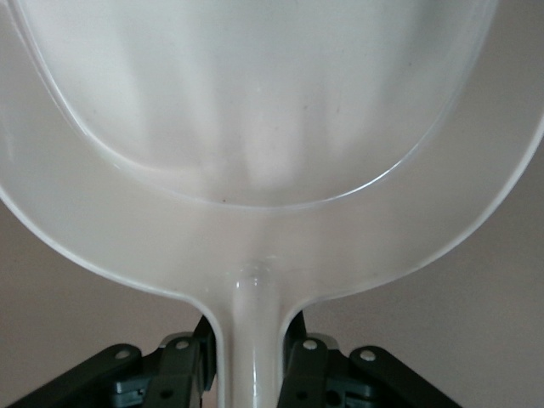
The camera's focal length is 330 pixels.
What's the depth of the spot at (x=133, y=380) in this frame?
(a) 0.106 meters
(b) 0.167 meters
a

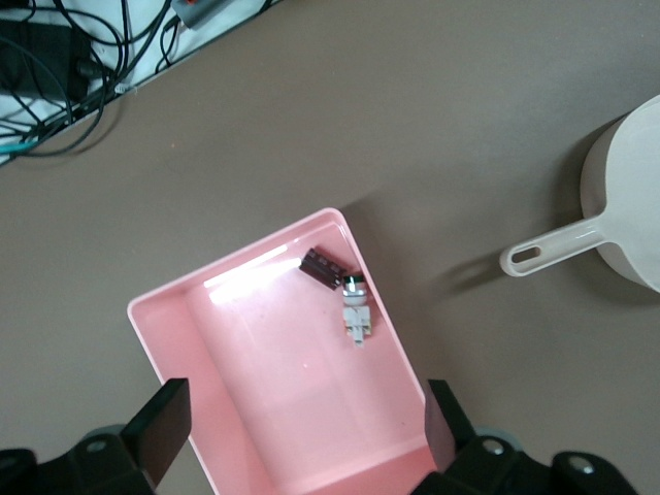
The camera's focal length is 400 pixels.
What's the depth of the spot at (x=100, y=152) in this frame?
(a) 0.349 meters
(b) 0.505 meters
b

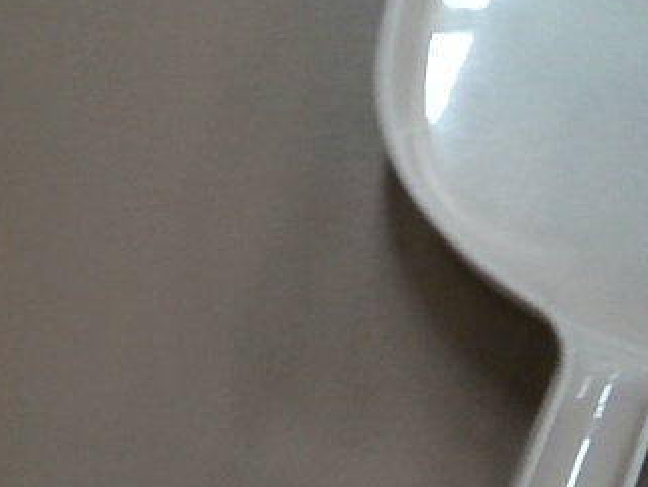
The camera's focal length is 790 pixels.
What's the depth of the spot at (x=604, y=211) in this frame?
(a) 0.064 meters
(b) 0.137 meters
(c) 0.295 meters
c

